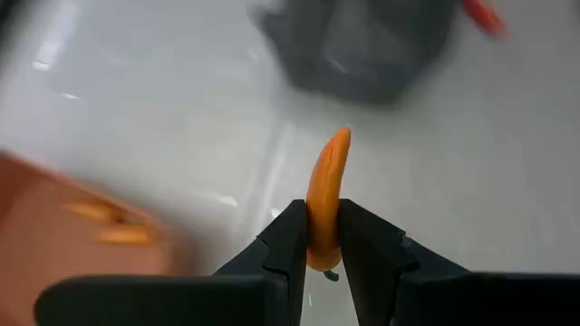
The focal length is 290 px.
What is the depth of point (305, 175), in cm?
25.9
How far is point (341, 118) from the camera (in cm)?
26.8
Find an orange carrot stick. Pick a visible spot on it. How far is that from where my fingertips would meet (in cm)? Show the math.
Where the fingertips would meet: at (319, 217), depth ≈ 11.0 cm
Orange carrot stick: at (325, 194), depth ≈ 9.9 cm
Ahead = object depth - fingertip depth = 9.9 - 11.0 = -1.1 cm
Right of the fingertips ≈ 0.1 cm
Down from the fingertips ≈ -1.0 cm
Straight-line distance = √(ahead² + right² + down²) = √((-1.1)² + 0.1² + (-1.0)²) = 1.5 cm
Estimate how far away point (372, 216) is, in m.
0.089
